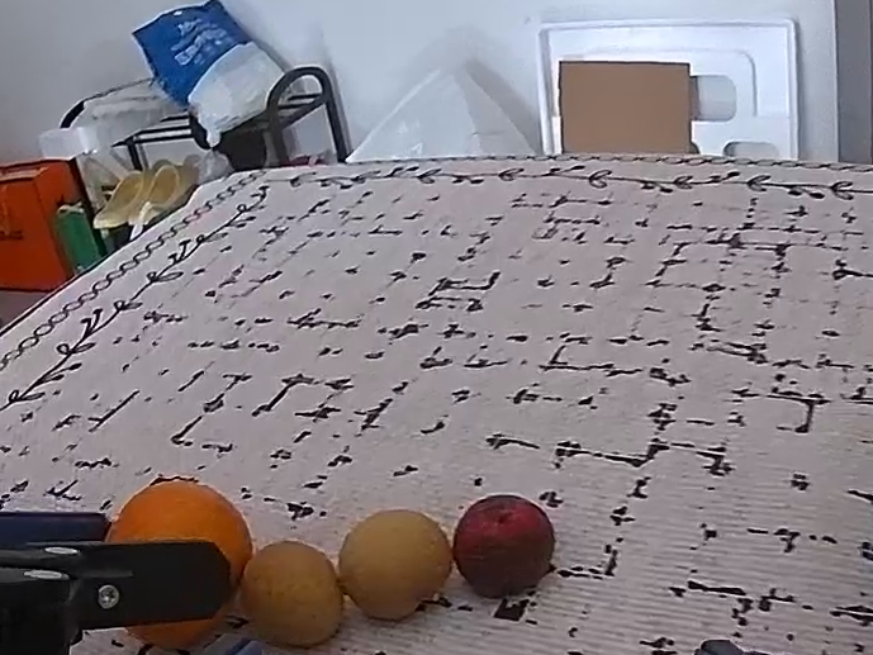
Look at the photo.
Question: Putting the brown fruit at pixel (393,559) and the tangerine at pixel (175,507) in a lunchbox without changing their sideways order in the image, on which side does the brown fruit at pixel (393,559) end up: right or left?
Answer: Right.

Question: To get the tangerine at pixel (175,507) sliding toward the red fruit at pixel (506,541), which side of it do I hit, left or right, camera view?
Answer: Left.

